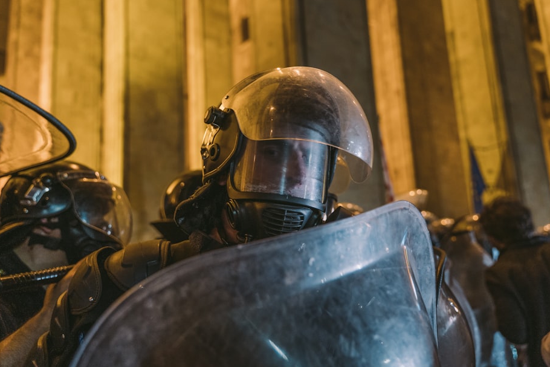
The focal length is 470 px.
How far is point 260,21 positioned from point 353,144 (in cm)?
519

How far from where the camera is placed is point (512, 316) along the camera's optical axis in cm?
262

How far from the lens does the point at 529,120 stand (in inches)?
408

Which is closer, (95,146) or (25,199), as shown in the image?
(25,199)

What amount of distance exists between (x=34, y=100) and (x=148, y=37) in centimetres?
389

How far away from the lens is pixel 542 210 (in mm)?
9781

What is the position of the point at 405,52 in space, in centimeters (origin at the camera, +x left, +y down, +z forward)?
(-291, -292, 1032)

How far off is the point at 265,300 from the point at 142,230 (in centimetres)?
584

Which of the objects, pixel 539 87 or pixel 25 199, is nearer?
pixel 25 199

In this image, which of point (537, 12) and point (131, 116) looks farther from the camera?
point (537, 12)

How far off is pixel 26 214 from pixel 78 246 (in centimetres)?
29

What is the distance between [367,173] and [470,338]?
73cm

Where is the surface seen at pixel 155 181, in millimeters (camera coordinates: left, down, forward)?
(1644, -34, 6485)

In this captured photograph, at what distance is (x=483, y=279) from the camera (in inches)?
135

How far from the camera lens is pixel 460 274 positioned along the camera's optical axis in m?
3.54

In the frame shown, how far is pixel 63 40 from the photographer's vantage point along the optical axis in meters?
8.32

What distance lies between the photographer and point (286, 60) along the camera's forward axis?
5.94 meters

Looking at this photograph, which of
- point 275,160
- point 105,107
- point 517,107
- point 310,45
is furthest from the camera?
point 517,107

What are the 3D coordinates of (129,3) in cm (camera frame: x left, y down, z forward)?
(209, -258, 671)

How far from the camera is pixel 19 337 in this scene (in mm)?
1515

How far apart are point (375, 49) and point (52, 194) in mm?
9761

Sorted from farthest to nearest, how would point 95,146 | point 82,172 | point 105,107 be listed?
1. point 95,146
2. point 105,107
3. point 82,172

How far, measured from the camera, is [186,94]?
11886 mm
